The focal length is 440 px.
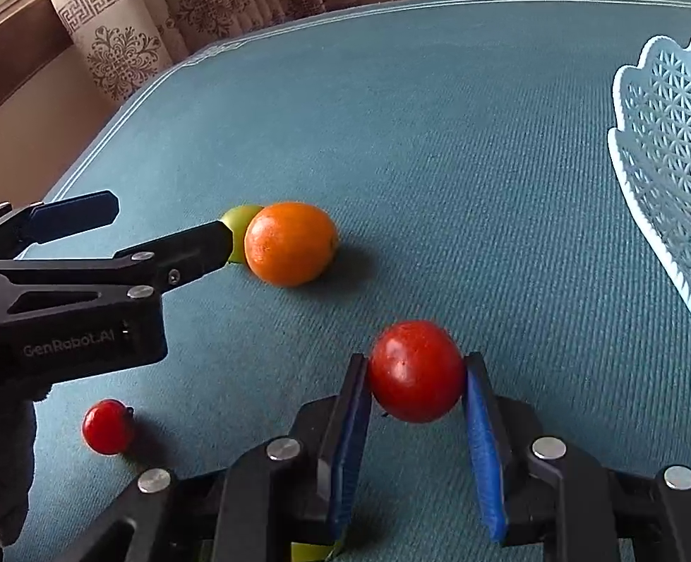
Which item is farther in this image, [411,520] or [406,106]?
[406,106]

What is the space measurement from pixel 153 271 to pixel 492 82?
0.227 metres

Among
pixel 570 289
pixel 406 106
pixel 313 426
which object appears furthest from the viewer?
pixel 406 106

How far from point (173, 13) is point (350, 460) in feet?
2.710

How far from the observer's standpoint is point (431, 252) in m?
0.182

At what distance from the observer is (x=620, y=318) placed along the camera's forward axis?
0.435 feet

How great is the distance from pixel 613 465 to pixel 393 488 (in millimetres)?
71

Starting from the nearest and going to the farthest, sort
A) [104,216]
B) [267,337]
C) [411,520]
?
[411,520], [267,337], [104,216]

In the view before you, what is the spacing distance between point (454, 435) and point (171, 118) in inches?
14.94

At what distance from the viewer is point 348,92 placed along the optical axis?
292mm

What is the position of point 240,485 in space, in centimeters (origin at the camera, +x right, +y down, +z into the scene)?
(-2.0, 3.6, 7.0)

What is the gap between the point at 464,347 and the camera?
0.151m

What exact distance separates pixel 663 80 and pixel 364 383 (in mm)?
167

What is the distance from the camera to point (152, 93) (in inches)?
17.60

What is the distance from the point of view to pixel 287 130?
0.285 m

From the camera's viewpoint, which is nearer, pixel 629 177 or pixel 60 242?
pixel 629 177

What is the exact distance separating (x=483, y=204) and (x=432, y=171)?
0.037m

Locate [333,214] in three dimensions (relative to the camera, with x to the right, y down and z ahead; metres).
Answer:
(-0.006, -0.033, 0.217)

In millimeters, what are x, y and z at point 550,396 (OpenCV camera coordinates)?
(66, 39, 128)

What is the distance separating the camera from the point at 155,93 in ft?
1.459

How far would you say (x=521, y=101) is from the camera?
0.730 ft

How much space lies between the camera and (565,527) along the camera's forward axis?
53 millimetres

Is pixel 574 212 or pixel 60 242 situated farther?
pixel 60 242
